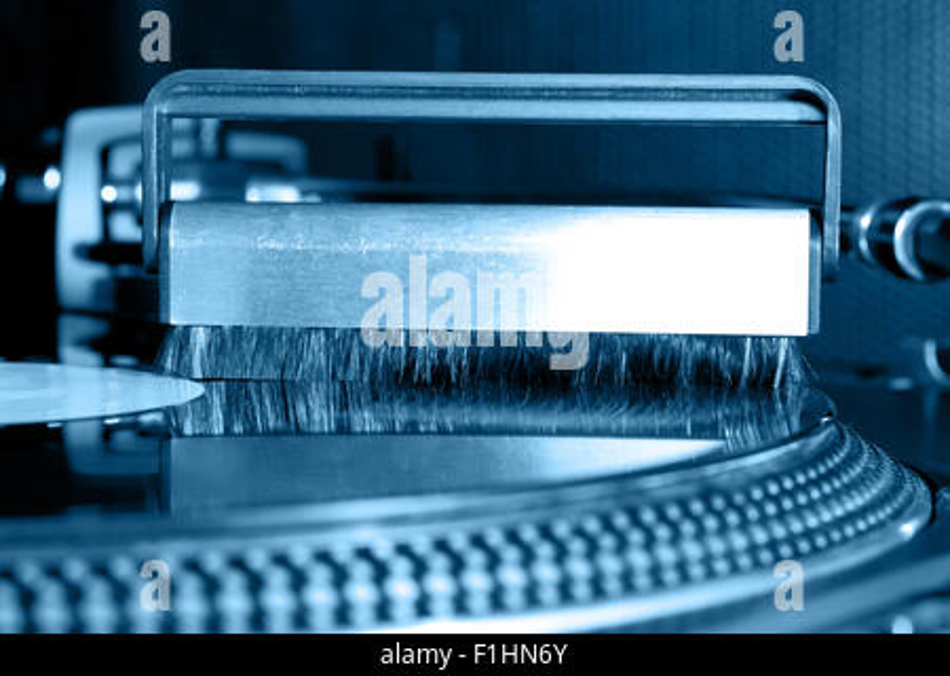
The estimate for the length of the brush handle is 3.8 in.
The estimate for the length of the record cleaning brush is 3.8 in.
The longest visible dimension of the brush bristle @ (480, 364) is 3.6 in.
